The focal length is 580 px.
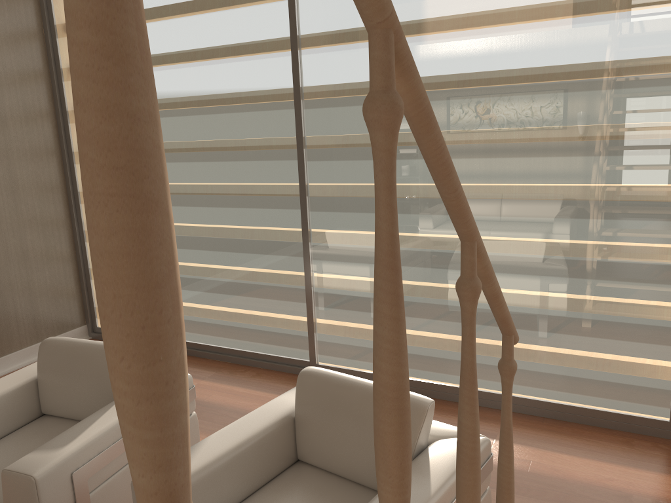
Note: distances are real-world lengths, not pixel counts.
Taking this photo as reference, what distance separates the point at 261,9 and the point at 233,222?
1.40m

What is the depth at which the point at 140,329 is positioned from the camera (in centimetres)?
35

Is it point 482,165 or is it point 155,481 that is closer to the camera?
point 155,481

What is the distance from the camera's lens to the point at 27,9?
14.2ft

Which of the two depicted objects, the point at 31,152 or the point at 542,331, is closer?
the point at 542,331

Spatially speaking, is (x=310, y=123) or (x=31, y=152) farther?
(x=31, y=152)

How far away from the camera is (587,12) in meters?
2.80

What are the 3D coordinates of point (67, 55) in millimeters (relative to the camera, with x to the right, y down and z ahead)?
(-2047, -1496, 4445)

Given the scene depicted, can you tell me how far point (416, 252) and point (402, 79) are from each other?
9.01ft

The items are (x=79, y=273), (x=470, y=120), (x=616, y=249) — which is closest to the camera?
(x=616, y=249)

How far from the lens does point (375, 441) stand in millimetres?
802

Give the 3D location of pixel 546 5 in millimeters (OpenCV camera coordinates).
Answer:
(1044, -1215, 2870)

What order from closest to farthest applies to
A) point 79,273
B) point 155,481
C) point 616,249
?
point 155,481, point 616,249, point 79,273

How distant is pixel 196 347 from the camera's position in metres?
4.47

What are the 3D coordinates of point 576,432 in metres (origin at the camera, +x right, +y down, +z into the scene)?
(1.30, 0.98, 3.14)

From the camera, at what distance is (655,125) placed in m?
2.77

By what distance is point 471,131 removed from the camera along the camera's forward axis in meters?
3.16

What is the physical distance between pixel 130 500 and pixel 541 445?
203 centimetres

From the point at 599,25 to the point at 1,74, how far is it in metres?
3.94

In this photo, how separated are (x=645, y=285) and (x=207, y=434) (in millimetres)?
2478

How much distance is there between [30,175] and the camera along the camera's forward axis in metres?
4.44

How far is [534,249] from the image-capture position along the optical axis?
10.3 feet

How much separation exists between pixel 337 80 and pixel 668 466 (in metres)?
2.69
